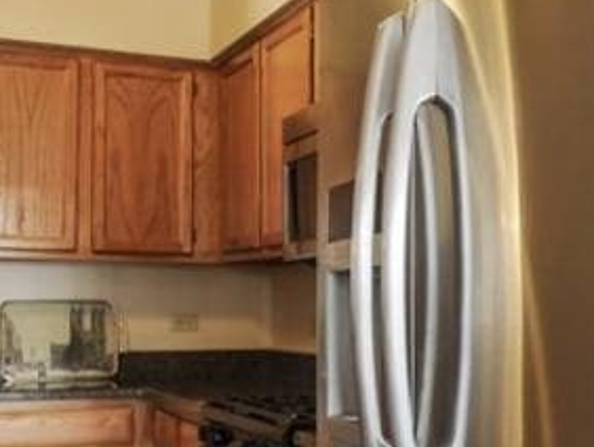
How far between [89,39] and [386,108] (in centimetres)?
314

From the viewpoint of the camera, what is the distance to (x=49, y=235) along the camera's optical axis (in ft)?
13.2

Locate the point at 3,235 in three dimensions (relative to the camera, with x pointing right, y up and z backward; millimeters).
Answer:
(-1067, -51, -3973)

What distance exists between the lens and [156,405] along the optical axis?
369cm

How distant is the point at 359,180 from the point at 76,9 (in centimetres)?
316

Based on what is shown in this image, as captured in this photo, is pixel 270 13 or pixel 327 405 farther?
pixel 270 13

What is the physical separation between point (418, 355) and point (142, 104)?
3.03 meters

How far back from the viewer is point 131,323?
14.3 feet

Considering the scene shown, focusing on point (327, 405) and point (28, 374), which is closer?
point (327, 405)

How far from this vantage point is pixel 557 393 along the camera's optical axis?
3.46 ft

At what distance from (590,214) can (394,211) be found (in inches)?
12.1

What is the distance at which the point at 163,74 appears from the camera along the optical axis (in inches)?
165

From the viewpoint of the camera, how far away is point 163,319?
14.5 feet

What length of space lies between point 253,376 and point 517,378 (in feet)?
10.7

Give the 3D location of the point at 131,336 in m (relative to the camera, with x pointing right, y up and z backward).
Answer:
(-0.67, -0.47, -4.35)

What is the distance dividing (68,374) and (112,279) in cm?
43

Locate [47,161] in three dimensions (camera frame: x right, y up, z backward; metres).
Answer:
(-0.92, 0.22, -4.04)

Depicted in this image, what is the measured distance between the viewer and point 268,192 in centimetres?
356

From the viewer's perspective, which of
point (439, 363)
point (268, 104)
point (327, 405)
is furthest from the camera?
point (268, 104)

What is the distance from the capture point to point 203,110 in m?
4.22

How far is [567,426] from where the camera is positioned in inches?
40.8

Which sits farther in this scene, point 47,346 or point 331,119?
point 47,346

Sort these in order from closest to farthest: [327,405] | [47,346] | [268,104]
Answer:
[327,405], [268,104], [47,346]
